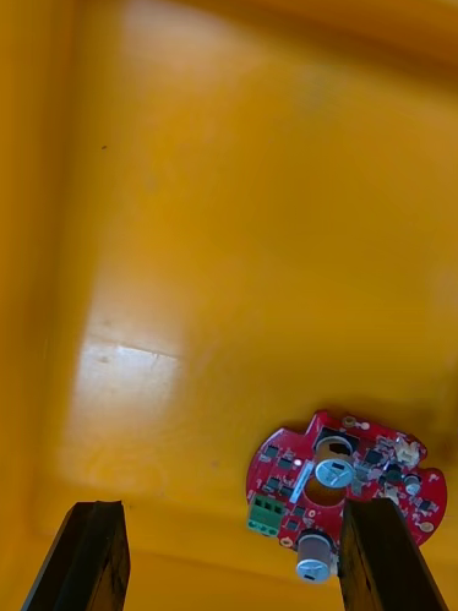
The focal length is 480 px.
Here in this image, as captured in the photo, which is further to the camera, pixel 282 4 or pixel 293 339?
pixel 293 339

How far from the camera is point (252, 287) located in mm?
187

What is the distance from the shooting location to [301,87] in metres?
0.151

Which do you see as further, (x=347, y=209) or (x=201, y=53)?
(x=347, y=209)

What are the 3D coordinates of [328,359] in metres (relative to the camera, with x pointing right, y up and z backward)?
(0.042, -0.022, -0.201)

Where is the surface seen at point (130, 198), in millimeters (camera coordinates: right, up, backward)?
(-35, 38, -172)

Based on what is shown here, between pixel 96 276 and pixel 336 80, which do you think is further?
pixel 96 276

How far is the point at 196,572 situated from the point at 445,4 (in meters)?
0.280

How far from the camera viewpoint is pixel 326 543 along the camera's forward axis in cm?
23.7

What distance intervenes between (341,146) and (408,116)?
0.076ft

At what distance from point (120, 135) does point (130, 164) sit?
0.010 metres

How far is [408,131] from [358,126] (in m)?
0.017

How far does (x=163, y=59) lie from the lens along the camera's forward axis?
0.490 feet

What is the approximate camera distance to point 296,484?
0.751ft

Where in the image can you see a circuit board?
(344,495)

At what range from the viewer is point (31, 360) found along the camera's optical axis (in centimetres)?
19.4

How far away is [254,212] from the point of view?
17.2cm

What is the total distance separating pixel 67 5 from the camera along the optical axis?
0.456 feet
